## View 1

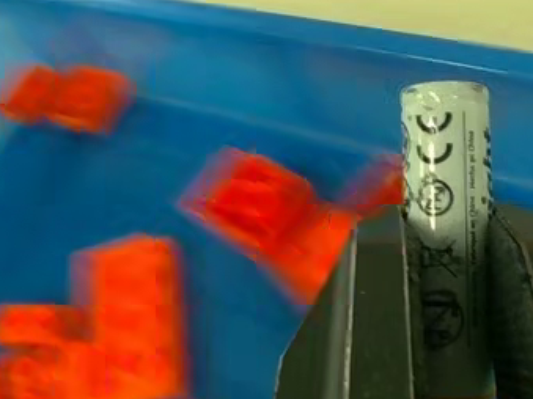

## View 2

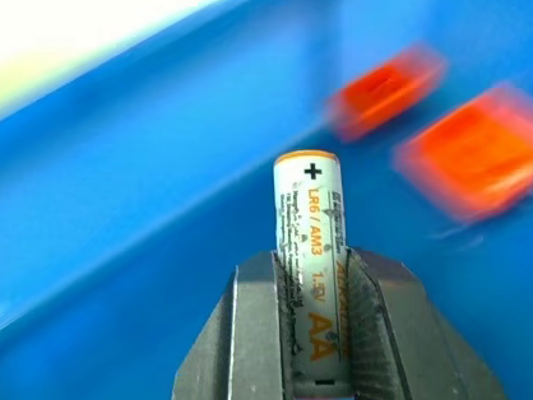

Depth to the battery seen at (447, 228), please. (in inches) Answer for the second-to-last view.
3.3 inches
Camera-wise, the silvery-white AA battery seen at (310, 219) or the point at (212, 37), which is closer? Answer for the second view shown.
the silvery-white AA battery seen at (310, 219)
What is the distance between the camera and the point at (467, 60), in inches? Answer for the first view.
6.4 inches
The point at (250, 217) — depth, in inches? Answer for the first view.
8.2 inches
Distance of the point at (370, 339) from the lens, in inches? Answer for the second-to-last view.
2.5 inches
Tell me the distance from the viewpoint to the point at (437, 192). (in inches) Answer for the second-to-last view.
3.3 inches
